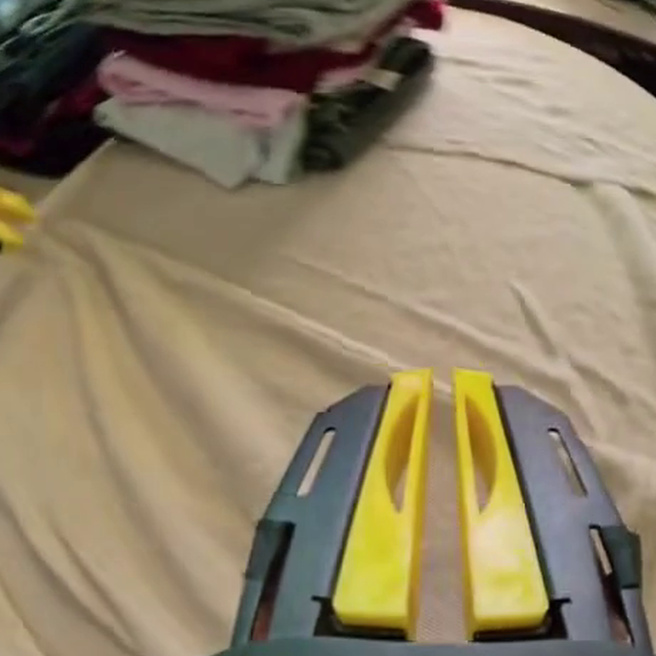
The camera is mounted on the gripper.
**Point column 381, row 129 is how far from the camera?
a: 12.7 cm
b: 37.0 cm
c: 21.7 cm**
b

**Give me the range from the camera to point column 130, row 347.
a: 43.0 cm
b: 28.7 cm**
b

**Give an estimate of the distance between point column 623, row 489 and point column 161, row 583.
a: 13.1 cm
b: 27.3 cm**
b

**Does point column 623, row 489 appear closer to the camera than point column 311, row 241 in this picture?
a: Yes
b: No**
a

